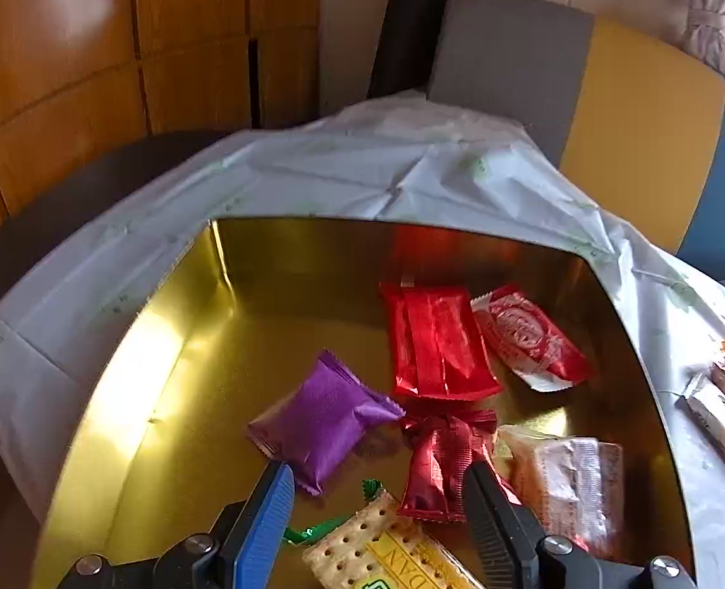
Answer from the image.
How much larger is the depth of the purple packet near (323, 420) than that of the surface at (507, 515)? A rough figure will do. The purple packet near (323, 420) is 0.09 metres farther back.
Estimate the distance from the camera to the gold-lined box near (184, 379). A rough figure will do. 0.22 metres.
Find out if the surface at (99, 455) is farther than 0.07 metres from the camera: yes
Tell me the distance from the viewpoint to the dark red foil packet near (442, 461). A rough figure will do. Close to 0.15 metres.
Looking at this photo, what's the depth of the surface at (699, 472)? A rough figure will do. Roughly 0.17 metres from the viewpoint.
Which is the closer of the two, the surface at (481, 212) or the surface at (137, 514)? the surface at (137, 514)
